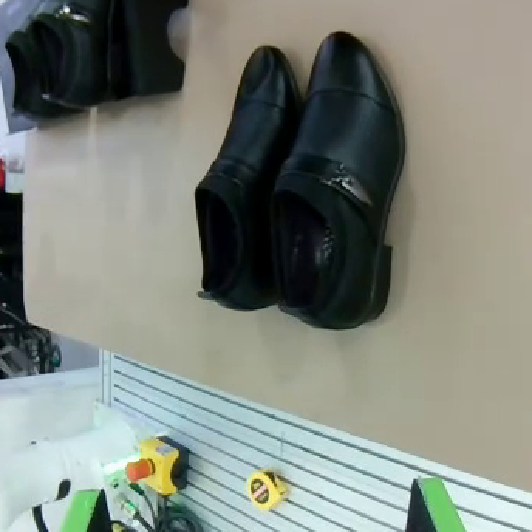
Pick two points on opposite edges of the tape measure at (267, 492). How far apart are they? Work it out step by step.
Physical size ≈ 6.1 cm
Edges: (252, 474), (278, 505)
Size in pixels = √((278 − 252)² + (505 − 474)²) = 40 px
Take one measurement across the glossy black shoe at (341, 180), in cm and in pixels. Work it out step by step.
Physical size ≈ 9.8 cm
Edges: (281, 174), (395, 187)
Size in pixels = √((395 − 281)² + (187 − 174)²) = 115 px
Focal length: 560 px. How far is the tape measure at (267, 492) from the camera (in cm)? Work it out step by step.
Distance from the camera = focal length × physical size / size in pixels = 560 × 6.1 / 40 = 85.4 cm
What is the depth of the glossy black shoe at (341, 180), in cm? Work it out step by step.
Distance from the camera = focal length × physical size / size in pixels = 560 × 9.8 / 115 = 47.7 cm
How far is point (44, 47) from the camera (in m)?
0.622
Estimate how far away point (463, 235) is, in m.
0.440
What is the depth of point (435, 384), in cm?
47.4
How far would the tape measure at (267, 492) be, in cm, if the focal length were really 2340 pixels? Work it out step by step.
Distance from the camera = focal length × physical size / size in pixels = 2340 × 6.1 / 40 = 356.9 cm
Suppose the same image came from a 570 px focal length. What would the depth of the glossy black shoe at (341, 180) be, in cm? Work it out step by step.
Distance from the camera = focal length × physical size / size in pixels = 570 × 9.8 / 115 = 48.6 cm
